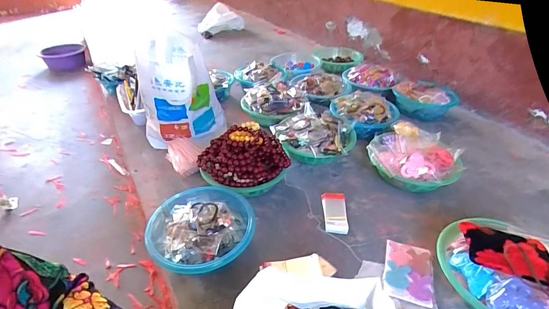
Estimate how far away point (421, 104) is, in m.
1.15
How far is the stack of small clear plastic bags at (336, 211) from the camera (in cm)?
79.8
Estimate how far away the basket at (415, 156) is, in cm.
88.8
